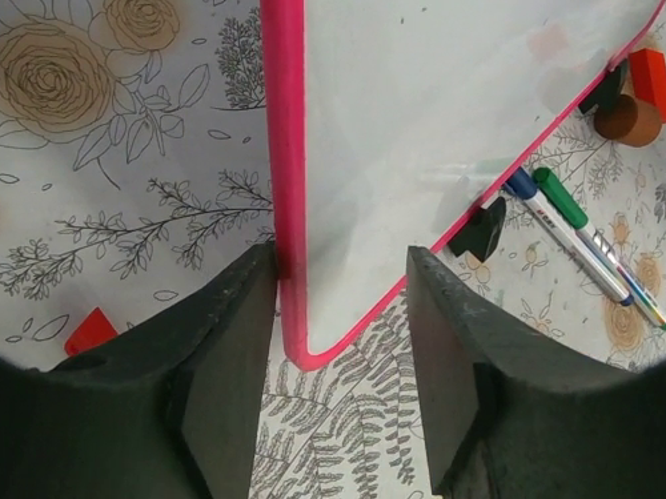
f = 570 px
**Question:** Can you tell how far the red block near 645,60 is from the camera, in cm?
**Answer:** 39.4cm.

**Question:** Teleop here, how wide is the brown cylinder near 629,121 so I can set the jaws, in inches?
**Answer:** 1.1in.

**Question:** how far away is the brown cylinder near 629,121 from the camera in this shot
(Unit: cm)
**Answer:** 34.8cm.

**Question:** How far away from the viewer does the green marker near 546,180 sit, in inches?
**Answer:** 12.2in.

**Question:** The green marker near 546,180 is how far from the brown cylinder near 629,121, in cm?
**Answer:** 8.4cm.

